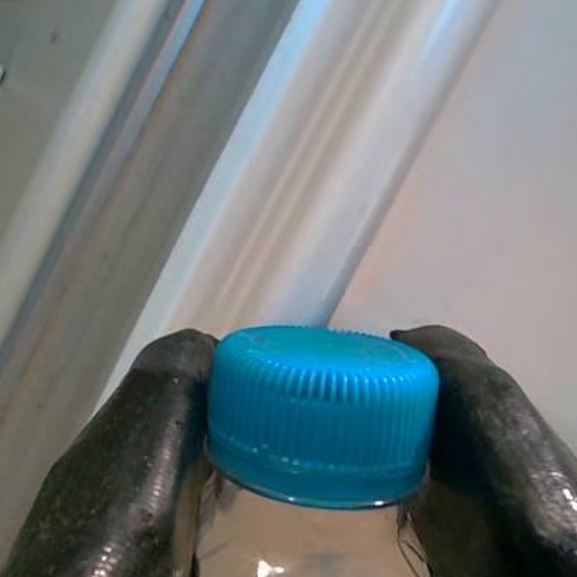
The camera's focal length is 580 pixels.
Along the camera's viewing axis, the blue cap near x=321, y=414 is 7 cm out.
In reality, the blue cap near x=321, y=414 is 3 cm wide.
